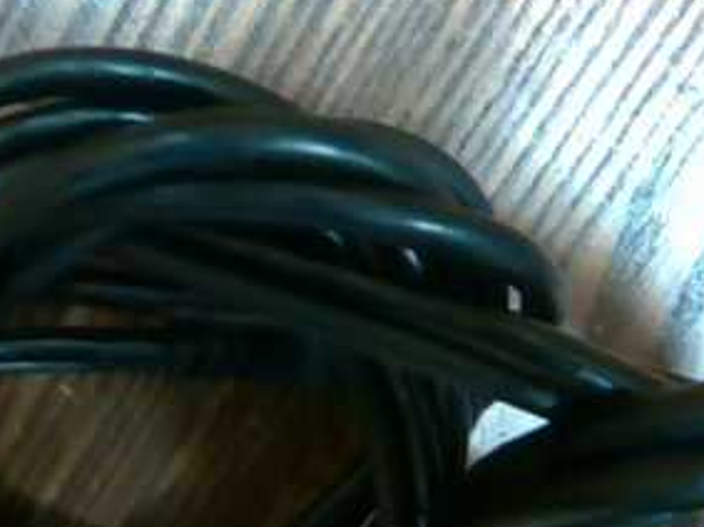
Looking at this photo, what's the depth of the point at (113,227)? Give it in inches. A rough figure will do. That's 3 inches.
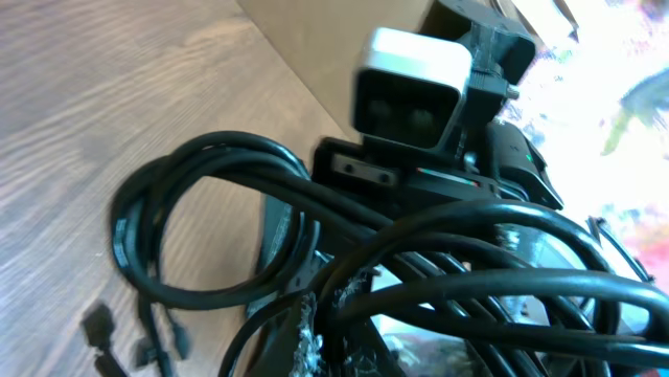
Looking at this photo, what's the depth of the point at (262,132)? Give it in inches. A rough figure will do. That's 26 inches.
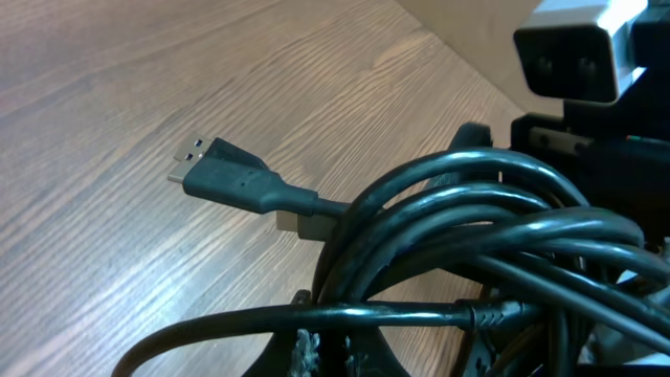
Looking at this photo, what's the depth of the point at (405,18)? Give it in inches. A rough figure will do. That's 31 inches.
